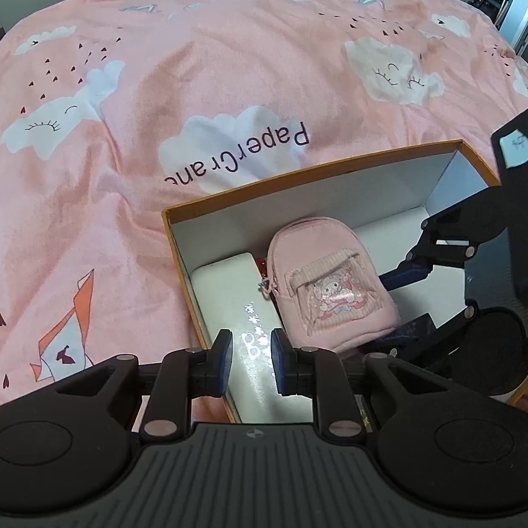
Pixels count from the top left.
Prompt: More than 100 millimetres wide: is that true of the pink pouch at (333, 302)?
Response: no

